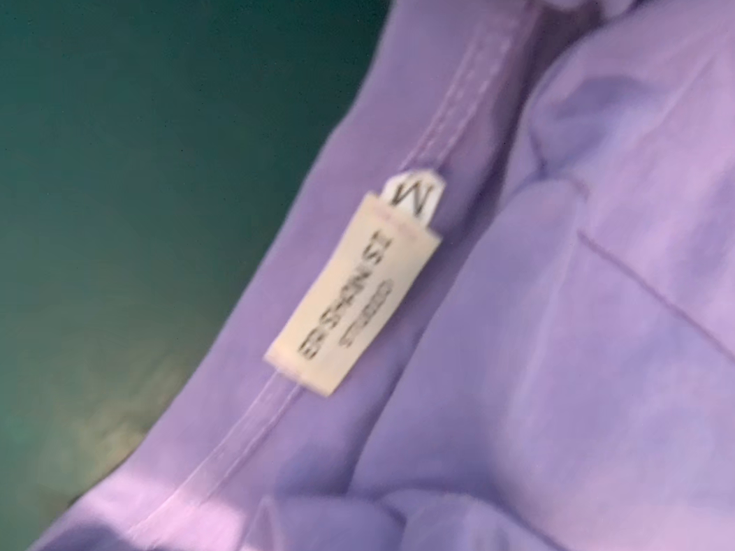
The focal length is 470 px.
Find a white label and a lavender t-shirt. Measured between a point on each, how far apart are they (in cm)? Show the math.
White label: pixel (385, 248), depth ≈ 9.8 cm
Lavender t-shirt: pixel (701, 405), depth ≈ 10.5 cm
Offset across the image ≈ 7.8 cm
Depth offset = 10.5 − 9.8 = 0.7 cm
Straight-line distance = √(offset across the image² + depth offset²) = √(7.8² + 0.7²) = 7.8 cm
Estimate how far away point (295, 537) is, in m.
0.100
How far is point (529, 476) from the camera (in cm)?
10.4
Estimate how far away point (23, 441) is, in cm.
10.6
